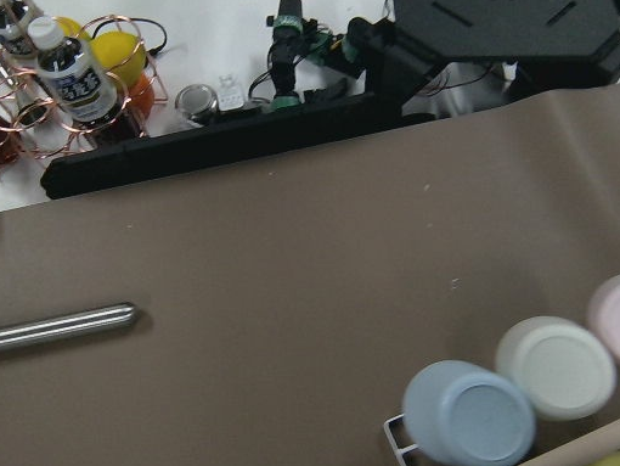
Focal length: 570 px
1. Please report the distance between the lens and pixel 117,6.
about 81.5 cm
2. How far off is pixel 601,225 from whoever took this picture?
about 54.1 cm
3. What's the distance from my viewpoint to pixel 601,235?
about 53.7 cm
